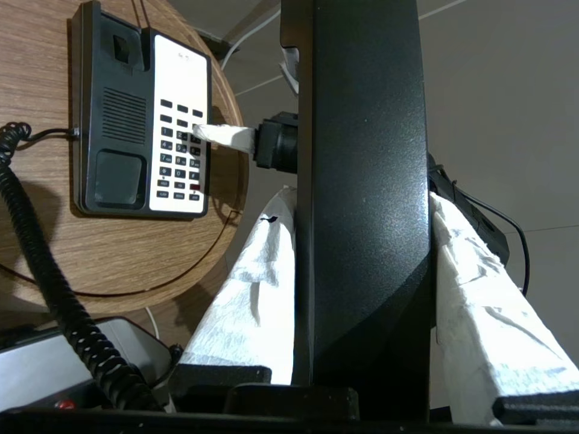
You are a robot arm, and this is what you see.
Estimate the distance from the camera to the spot at pixel 108,268. A rough figure will do.
Answer: 0.45 meters
In this picture, how far from the camera is the spot at pixel 145,39? A rough figure will do.
Answer: 0.46 meters
What's the range from the camera to the spot at pixel 454,157? A rough figure will do.
Answer: 0.83 meters
how much further back is the spot at pixel 23,82 compared to the spot at pixel 395,78
A rough figure will do.
Answer: 0.31 meters
